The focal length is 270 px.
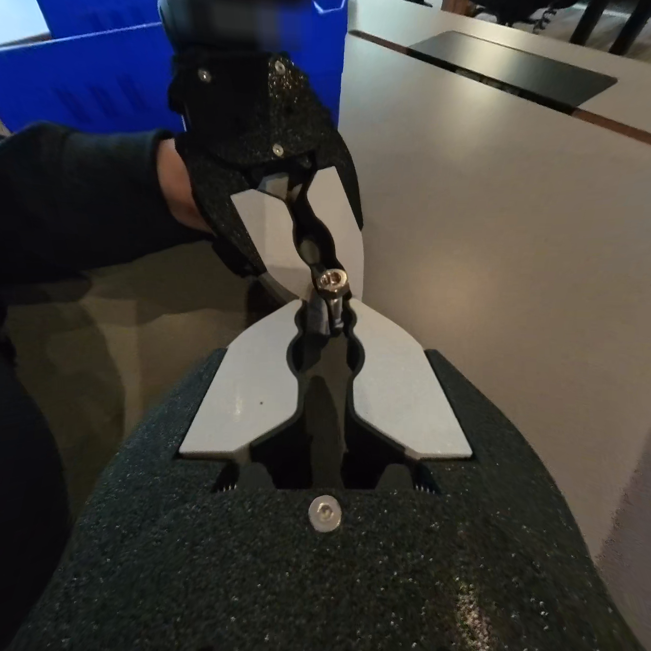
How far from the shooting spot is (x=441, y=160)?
269mm

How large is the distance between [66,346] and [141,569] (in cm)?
21.3

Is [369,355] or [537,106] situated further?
[537,106]

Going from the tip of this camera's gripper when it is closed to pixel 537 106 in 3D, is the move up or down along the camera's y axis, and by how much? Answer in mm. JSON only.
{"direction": "up", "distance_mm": 236}

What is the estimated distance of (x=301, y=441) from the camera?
15.1cm

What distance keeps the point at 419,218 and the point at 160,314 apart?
0.718 feet

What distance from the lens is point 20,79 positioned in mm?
197

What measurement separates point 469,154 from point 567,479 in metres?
0.282

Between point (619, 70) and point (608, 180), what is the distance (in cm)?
23.8

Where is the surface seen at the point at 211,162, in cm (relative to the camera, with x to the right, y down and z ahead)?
(-5.6, -8.0, 13.3)

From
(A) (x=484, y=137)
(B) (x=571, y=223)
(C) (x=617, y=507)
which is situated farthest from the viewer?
(A) (x=484, y=137)

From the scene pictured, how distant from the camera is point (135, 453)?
0.062 m

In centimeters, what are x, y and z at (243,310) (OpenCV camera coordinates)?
(-5.9, -1.1, 19.7)

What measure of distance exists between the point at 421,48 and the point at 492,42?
0.102 meters

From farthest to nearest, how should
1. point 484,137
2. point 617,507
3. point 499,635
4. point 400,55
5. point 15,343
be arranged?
1. point 400,55
2. point 484,137
3. point 15,343
4. point 617,507
5. point 499,635

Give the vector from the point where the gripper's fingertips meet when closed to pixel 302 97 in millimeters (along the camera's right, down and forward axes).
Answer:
(-12, -114, 6)

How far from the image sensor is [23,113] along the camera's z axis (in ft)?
0.693

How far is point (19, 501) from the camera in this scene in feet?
0.367

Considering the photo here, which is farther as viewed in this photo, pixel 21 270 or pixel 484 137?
pixel 484 137

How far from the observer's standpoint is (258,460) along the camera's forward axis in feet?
0.213

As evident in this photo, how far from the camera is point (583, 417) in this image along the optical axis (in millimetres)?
149

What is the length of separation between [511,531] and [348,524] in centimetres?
3.0

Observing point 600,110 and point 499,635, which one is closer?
point 499,635

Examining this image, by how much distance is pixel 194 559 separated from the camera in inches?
1.69

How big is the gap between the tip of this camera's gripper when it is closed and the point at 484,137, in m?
0.285

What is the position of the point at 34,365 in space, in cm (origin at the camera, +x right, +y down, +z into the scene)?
(-19.6, 2.7, 18.4)

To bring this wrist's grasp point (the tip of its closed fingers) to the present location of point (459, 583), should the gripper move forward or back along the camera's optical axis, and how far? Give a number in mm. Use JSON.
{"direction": "back", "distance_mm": 102}
